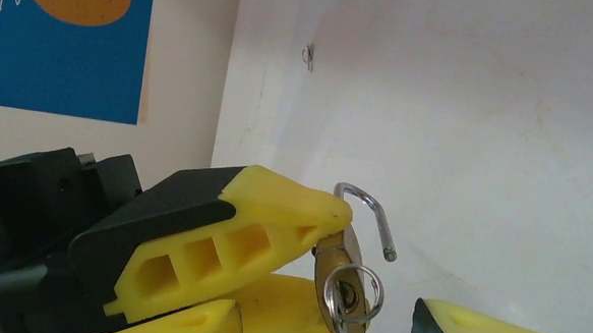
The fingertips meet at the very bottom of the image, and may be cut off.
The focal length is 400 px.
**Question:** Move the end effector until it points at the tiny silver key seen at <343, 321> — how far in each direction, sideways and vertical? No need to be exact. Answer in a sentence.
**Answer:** It needs 4 millimeters to the right and 13 millimeters down.

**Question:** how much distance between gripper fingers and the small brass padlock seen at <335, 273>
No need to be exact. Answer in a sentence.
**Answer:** I'd put it at 16 millimeters.

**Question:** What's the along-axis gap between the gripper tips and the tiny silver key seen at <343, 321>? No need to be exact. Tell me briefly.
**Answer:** 11 millimeters from the fingertips.

